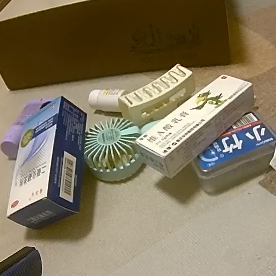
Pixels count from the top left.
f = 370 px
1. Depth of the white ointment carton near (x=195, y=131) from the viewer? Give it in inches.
12.5 in
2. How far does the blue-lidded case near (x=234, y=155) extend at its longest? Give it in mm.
87 mm
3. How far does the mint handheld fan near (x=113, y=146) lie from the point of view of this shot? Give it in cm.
36.0 cm
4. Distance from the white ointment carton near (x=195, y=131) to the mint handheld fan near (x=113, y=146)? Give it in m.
0.090 m
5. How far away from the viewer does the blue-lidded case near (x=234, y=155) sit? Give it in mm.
326 mm
